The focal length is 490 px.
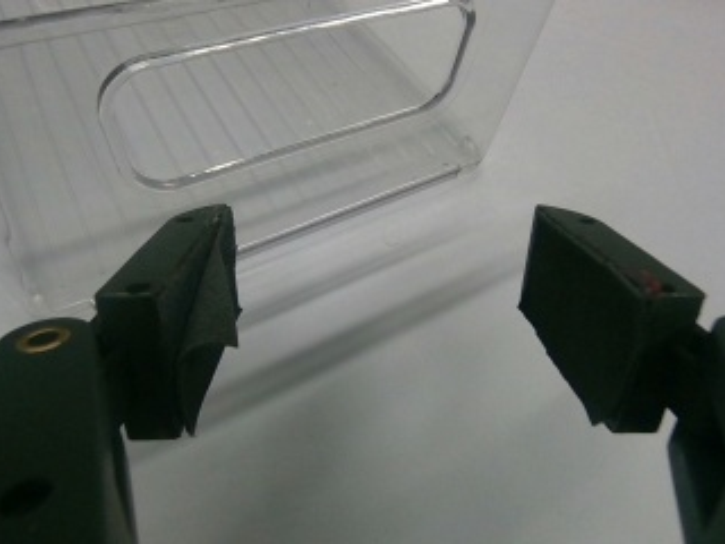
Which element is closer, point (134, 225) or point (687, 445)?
point (687, 445)

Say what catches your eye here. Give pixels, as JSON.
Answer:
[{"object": "clear plastic bin", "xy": [218, 125]}]

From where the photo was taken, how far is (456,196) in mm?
171

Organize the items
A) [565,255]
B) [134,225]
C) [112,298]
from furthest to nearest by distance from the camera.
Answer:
[134,225] → [565,255] → [112,298]

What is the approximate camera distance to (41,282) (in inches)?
5.09

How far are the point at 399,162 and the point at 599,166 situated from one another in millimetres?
79

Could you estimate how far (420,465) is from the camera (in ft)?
0.39

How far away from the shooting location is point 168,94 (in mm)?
177

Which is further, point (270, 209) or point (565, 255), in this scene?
point (270, 209)

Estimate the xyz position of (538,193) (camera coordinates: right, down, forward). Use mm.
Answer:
(63, -28, 177)

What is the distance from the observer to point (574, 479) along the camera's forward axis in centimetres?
12.4

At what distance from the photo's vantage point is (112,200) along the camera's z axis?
146mm

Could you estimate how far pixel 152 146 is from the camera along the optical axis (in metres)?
0.16

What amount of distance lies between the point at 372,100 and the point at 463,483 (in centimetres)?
14.0

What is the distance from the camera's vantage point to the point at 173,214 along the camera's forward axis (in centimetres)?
14.9

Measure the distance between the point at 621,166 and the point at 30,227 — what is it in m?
0.20

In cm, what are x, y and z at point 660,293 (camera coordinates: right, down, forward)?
(4.5, 0.3, 7.4)

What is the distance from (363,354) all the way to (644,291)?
0.248 feet
